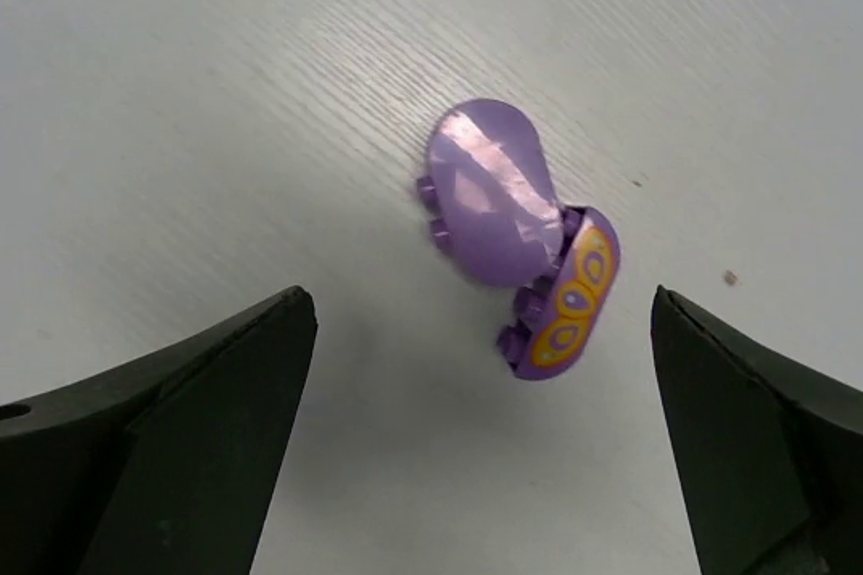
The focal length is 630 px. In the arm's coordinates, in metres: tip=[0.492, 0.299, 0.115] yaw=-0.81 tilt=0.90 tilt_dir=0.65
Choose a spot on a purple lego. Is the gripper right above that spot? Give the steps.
Purple lego: at (487, 184)
Going straight down, the gripper lands at: (456, 278)
Offset right in the image ≈ 0.008 m
Offset up in the image ≈ 0.033 m
Image right, in the arm's axes = (cos(yaw), sin(yaw)) = (cos(-0.81), sin(-0.81)) = (0.689, -0.724)
Image up, in the arm's axes = (-sin(yaw), cos(yaw)) = (0.724, 0.689)
Move = offset right * image right + offset up * image up = 0.008 * (0.689, -0.724) + 0.033 * (0.724, 0.689) = (0.029, 0.017) m
Goal = tip + move = (0.492, 0.299) + (0.029, 0.017) = (0.521, 0.316) m
Distance to move = sqrt(0.029^2 + 0.017^2) = 0.034 m
Lined up (within 0.02 m)? 0.034 >= 0.02, so no
